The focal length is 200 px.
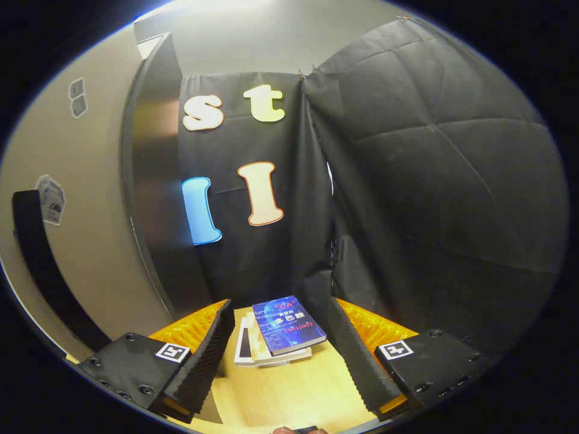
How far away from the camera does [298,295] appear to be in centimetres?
99.8

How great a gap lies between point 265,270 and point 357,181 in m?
0.626

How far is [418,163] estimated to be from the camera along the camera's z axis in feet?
1.393

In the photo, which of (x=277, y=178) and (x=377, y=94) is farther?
(x=277, y=178)

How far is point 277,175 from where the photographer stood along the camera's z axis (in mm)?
890

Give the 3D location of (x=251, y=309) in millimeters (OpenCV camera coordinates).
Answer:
(-170, 477, 772)

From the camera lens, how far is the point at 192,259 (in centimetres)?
49.6

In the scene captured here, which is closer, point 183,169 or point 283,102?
point 183,169

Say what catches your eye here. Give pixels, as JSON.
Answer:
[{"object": "wooden bench", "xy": [285, 398]}]

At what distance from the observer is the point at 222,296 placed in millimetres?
804

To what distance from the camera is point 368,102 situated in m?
0.517

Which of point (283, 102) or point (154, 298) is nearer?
point (154, 298)

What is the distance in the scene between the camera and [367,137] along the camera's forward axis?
0.584 meters

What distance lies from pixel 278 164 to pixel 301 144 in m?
0.171

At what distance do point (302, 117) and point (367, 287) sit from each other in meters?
1.005

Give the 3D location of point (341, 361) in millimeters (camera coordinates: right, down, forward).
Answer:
(167, 501, 415)

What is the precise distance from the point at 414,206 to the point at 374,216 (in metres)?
0.195

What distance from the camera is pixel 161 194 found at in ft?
1.098
